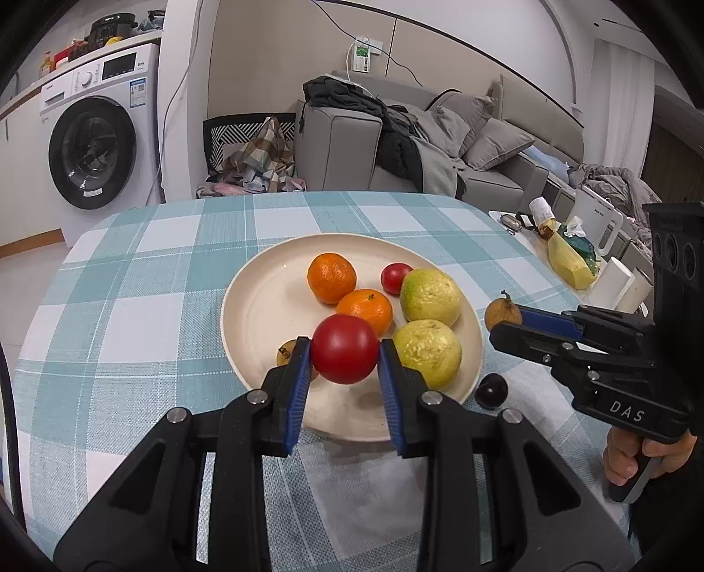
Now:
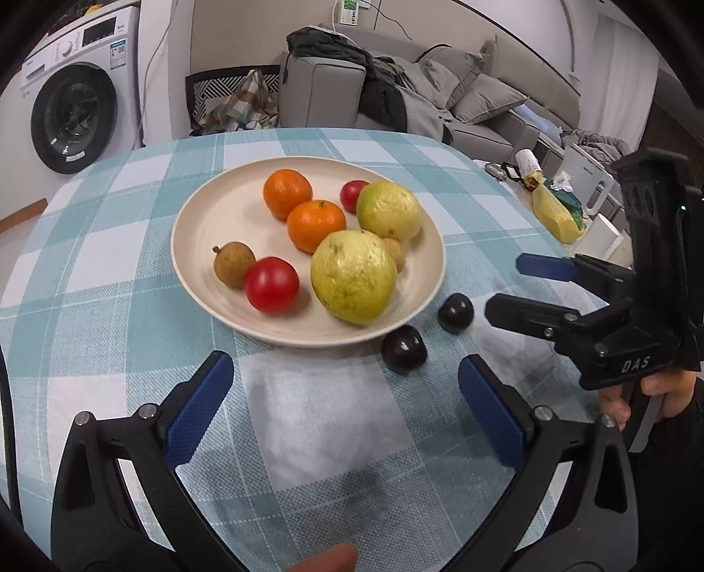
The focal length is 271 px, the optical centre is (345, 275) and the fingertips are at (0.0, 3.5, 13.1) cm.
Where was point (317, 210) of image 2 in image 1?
[367, 302]
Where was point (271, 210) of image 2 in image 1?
[316, 295]
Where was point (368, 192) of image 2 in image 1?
[413, 281]
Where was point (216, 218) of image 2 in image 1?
[260, 299]
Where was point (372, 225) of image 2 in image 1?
[418, 315]
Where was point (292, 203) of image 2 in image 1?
[339, 290]
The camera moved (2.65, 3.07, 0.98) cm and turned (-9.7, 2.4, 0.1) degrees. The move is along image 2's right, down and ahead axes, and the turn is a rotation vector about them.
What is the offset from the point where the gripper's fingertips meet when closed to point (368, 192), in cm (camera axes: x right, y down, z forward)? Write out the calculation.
Same point in image 1: (413, 281)
Lens distortion: small
Corrected for the turn = (413, 281) rotated by (9.7, -2.4, -0.1) degrees = (402, 235)
Parallax in y = 235 − 192 = 43 px
Pixels from centre = 235 − 275 = -40 px
Depth = (focal length × move down − pixels from centre × move ahead) ÷ parallax = (271 × 3.07 − (-40) × 0.98) ÷ 43 = (831.97 − (-39.2)) ÷ 43 = 871.17 ÷ 43 = 20.3 cm
Right of the camera ≈ 1.8 cm
Down from the camera ≈ -6.5 cm
Offset = (right, down, depth) − fingertips = (1.8, -6.5, 20.3) − (0.0, 3.5, 13.1) = (1.8, -10.0, 7.2) cm
Between the fingers? no
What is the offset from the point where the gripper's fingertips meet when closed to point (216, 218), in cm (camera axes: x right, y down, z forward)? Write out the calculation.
Same point in image 1: (260, 299)
Lens distortion: too large to triangulate
Estimated depth ≈ 19.4 cm
Right of the camera ≈ -10.2 cm
Down from the camera ≈ -4.6 cm
Offset = (right, down, depth) − fingertips = (-10.2, -4.6, 19.4) − (0.0, 3.5, 13.1) = (-10.2, -8.1, 6.3) cm
Between the fingers? no
